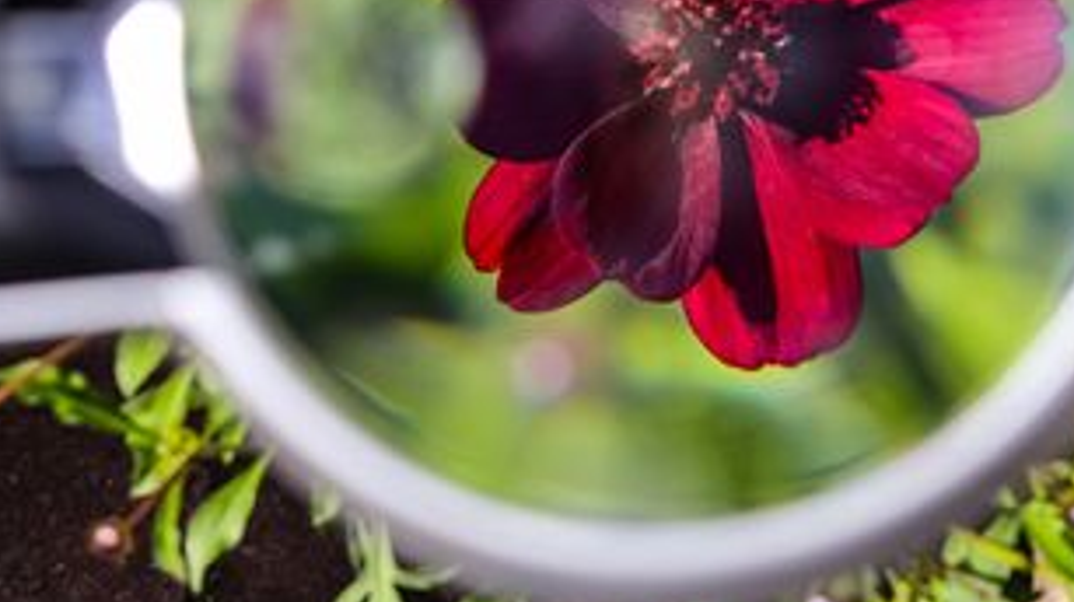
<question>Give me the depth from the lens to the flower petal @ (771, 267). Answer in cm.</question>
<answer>Roughly 25.3 cm</answer>
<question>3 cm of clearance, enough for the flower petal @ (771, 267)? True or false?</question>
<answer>True</answer>
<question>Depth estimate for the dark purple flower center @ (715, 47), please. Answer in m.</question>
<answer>Roughly 0.261 m</answer>
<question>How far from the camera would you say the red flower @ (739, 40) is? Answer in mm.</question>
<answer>Roughly 265 mm</answer>
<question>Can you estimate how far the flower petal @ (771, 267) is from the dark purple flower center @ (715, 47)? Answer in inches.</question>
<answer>Roughly 0.7 in</answer>
